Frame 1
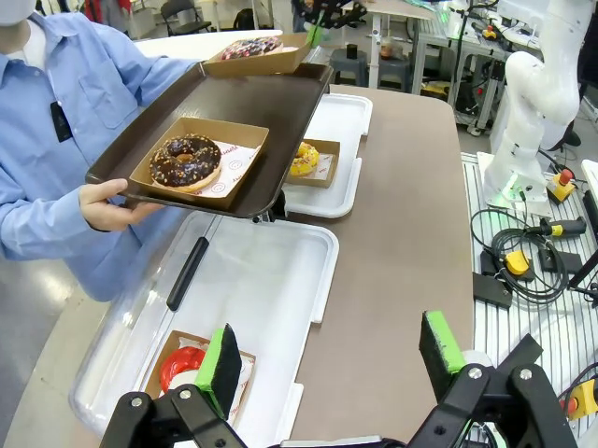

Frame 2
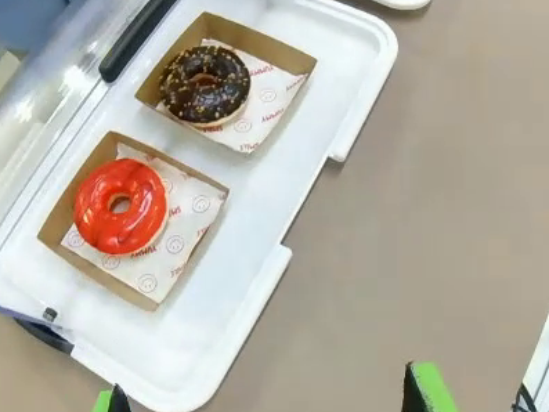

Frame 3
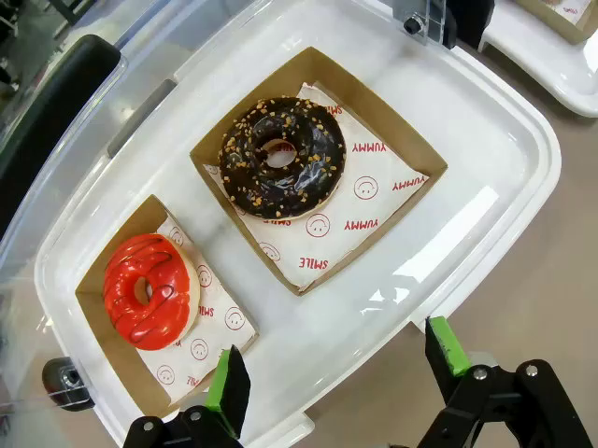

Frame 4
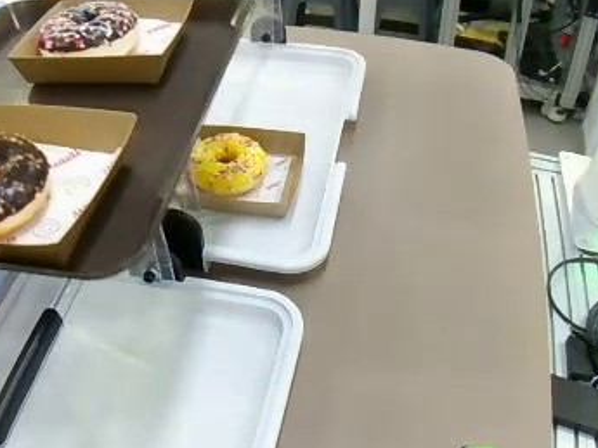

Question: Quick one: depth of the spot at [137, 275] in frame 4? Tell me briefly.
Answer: I'd say 23.8 inches.

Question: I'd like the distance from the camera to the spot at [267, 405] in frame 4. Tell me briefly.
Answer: Looks like 20.5 inches.

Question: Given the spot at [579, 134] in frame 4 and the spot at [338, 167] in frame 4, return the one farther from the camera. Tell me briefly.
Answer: The spot at [579, 134] in frame 4.

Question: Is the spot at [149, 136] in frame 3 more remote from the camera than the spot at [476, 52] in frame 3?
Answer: Yes.

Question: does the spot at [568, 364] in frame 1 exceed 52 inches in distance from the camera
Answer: No.

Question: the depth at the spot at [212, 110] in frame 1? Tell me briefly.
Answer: Its depth is about 21.5 inches.

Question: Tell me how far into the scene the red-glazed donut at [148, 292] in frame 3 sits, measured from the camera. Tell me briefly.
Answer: The camera is 9.8 inches from the red-glazed donut at [148, 292] in frame 3.

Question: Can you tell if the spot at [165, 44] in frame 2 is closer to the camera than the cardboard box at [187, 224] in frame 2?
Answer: No.

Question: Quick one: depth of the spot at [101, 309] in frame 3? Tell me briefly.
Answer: Maybe 10.4 inches.

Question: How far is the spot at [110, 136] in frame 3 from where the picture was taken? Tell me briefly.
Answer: It's about 11.6 inches away.

